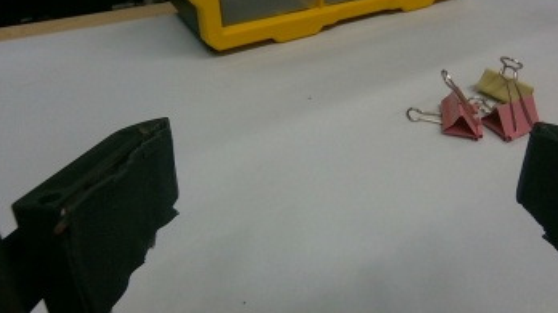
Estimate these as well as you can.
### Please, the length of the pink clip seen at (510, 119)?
4.0 centimetres

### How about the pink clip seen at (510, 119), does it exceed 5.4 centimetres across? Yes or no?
no

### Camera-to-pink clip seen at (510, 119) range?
26.3 centimetres

